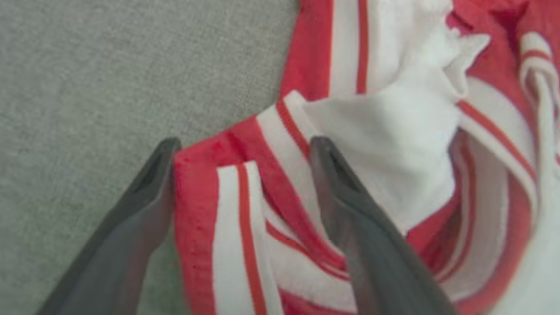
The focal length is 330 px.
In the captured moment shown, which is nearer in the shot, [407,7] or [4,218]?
[4,218]

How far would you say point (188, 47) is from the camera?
13.8 centimetres

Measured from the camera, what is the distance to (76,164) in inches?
4.61

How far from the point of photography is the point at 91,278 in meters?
0.061

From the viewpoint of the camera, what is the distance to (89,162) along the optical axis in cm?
11.9

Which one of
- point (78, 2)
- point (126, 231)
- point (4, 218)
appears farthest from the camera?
point (78, 2)

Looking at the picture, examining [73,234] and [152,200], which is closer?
[152,200]

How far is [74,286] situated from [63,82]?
0.315 ft

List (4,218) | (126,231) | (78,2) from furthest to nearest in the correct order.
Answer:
1. (78,2)
2. (4,218)
3. (126,231)

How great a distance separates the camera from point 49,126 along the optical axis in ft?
0.382

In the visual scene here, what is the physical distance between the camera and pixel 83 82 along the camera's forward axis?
0.123 m

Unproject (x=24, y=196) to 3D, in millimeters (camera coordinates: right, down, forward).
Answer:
(-94, 15, 111)

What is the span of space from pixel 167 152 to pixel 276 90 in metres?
0.067

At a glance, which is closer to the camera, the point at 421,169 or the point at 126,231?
the point at 126,231

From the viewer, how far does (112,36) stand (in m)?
0.130

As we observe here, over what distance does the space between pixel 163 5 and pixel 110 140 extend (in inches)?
2.62

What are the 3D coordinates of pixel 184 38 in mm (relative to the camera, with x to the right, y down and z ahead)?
(-42, -53, 138)

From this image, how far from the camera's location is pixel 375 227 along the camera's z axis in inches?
3.12

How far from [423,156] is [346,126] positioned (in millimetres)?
26

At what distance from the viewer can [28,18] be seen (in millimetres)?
122

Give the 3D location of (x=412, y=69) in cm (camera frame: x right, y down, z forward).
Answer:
(4.8, -3.3, 12.6)

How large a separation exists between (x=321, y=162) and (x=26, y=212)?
0.107m

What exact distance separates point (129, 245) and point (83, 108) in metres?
0.080
